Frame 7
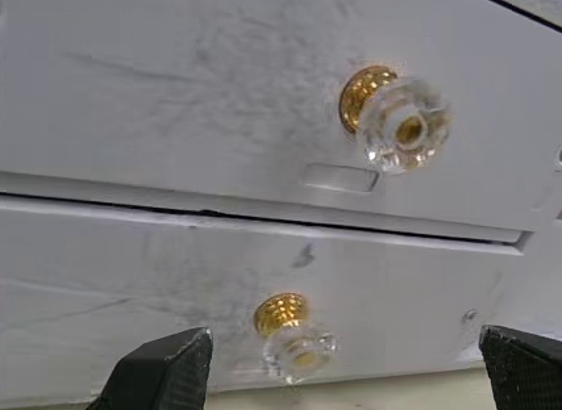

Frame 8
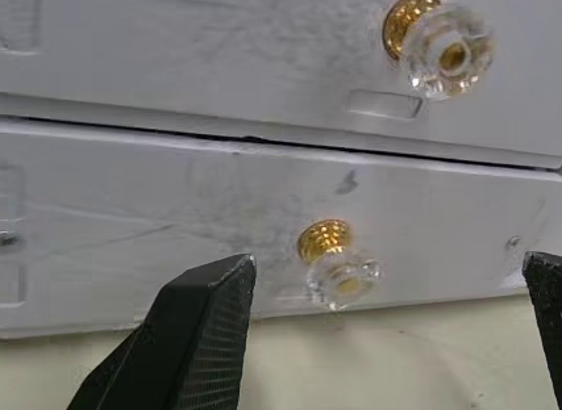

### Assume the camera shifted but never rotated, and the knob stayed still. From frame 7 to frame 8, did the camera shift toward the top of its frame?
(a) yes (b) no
(b) no

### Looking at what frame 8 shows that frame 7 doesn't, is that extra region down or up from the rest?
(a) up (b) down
(b) down

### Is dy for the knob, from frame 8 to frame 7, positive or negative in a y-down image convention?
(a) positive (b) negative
(a) positive

